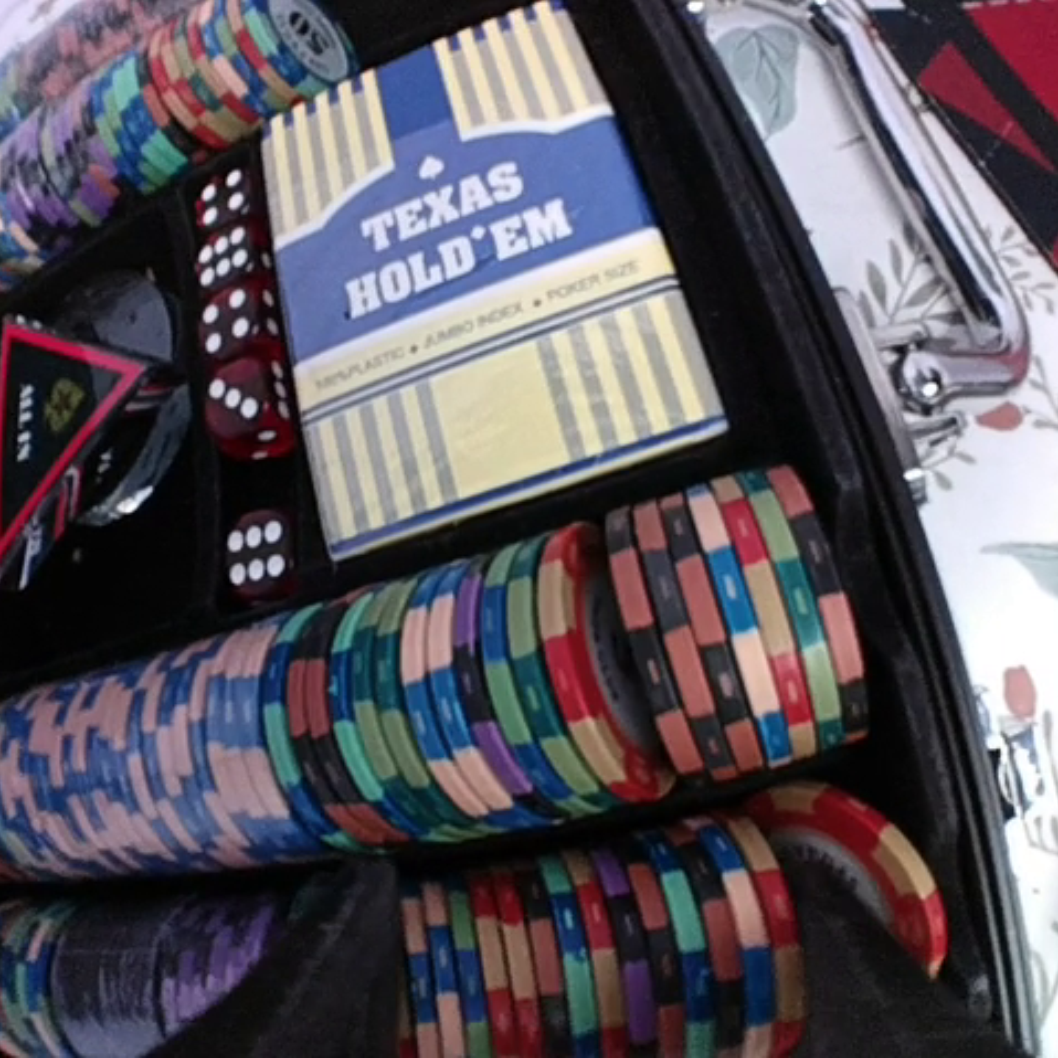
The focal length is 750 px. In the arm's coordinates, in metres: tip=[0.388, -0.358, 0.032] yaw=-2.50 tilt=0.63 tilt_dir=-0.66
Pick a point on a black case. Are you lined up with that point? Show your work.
Black case: at (140, 593)
Where the gripper would land if lowered vertically: (591, 899)
Error right in the picture ≈ -0.101 m
Error up in the picture ≈ 0.044 m
Picture right, in the arm's axes = (cos(yaw), sin(yaw)) = (cos(-2.50), sin(-2.50)) = (-0.801, -0.598)
Picture up, in the arm's axes = (-sin(yaw), cos(yaw)) = (0.598, -0.801)
Move = error right × picture right + error up × picture up = -0.101 × (-0.801, -0.598) + 0.044 × (0.598, -0.801) = (0.107, 0.025) m
New position = tip + move = (0.388, -0.358) + (0.107, 0.025) = (0.495, -0.333) m
Distance to move = √(0.107² + 0.025²) = 0.110 m
Lined up (within 0.02 m)? 0.110 ≥ 0.02, so no
